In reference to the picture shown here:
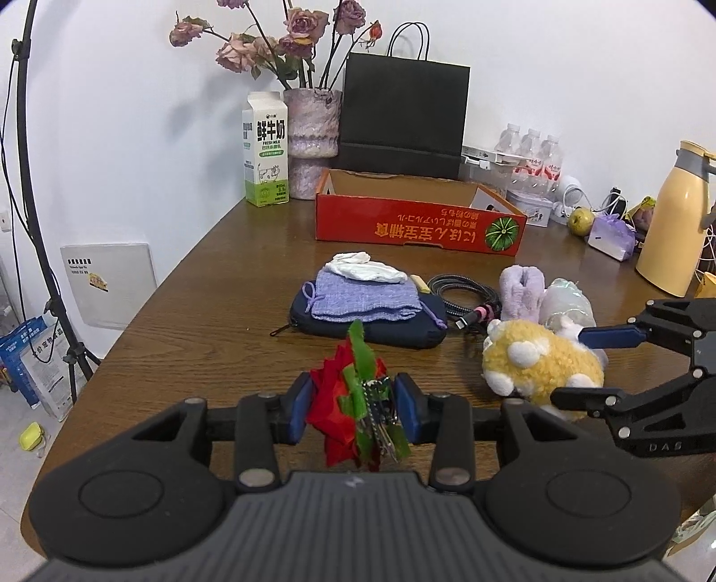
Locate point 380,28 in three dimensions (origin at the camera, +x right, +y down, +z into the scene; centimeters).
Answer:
(4.1, -45.8, 42.9)

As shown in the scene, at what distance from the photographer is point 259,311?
12.87 inches

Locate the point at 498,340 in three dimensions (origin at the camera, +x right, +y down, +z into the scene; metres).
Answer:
(0.105, 0.031, 0.230)

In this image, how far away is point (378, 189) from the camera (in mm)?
665

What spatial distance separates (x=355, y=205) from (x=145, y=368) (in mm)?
341

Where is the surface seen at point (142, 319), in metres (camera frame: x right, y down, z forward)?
(-0.225, 0.022, 0.300)

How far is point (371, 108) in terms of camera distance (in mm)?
599

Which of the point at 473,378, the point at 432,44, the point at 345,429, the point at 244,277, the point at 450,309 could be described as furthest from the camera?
the point at 432,44

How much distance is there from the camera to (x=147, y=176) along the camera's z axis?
74.3cm

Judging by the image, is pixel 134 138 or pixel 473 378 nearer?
pixel 473 378

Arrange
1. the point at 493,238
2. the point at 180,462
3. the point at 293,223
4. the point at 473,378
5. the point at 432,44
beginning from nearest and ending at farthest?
the point at 180,462 → the point at 473,378 → the point at 493,238 → the point at 293,223 → the point at 432,44

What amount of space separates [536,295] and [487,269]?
177mm

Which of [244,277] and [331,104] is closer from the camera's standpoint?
[244,277]

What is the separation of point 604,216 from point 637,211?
0.327 m

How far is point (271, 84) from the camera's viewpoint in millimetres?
651

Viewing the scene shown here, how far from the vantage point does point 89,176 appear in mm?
718

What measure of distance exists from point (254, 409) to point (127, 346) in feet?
0.833

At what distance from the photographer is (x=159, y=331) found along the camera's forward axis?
0.286 metres

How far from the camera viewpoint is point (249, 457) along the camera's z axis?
6.7 centimetres

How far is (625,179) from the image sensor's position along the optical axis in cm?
74.1

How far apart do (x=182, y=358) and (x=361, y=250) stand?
0.957ft

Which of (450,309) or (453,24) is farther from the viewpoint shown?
(453,24)

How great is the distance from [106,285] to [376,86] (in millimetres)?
1016
